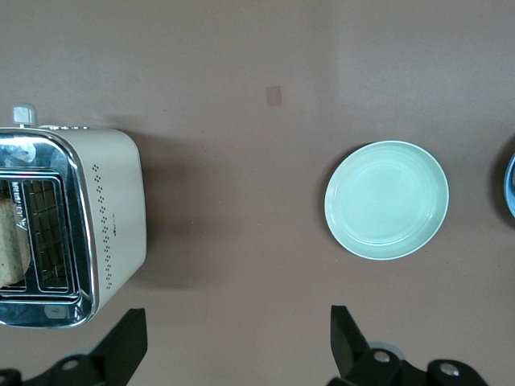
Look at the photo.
(1) For a student exercise: find the displacement, in the gripper frame, from the fingertips to the plate at pixel [387, 195]. Roughly is fine.
Solution: Right: 22 cm, then up: 3 cm, then forward: 35 cm
(2) side-to-side offset of the toaster from fingertips
Roughly is fine.
Solution: Left: 21 cm
